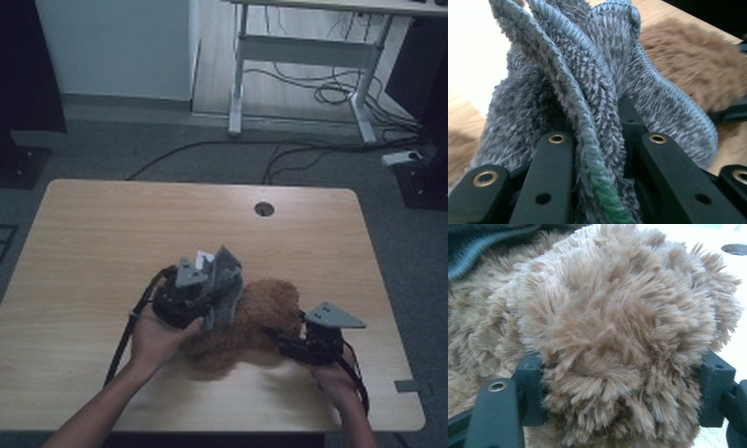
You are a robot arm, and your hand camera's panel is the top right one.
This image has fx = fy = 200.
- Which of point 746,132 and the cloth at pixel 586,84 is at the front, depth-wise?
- The cloth at pixel 586,84.
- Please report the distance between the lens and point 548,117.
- 9.7 cm.
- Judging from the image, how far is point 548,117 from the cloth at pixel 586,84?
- 2.9 cm.
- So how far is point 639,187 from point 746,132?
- 24.1 cm.
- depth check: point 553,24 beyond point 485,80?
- No.
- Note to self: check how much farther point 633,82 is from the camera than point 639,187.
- 5.2 cm.
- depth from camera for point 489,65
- 27.0 cm.
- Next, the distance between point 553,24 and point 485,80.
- 21.2 cm.
